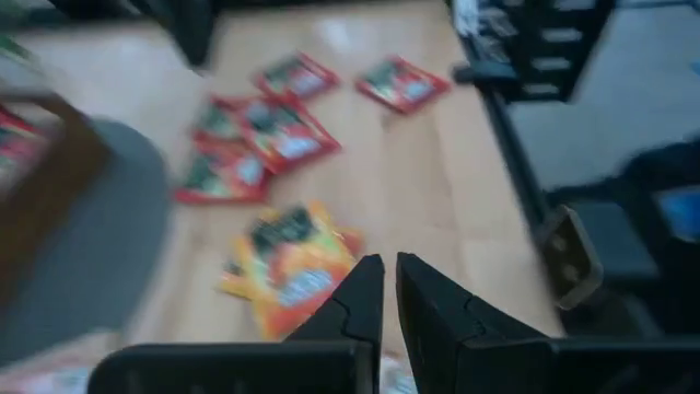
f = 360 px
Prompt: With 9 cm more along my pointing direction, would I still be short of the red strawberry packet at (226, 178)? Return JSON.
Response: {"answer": true}

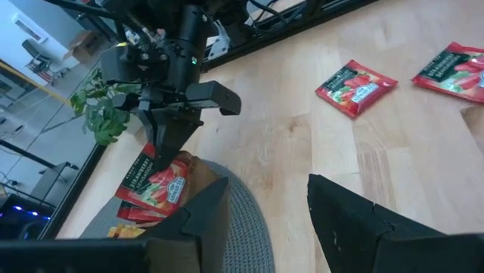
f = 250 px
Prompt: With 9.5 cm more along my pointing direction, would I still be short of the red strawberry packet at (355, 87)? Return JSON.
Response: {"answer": true}

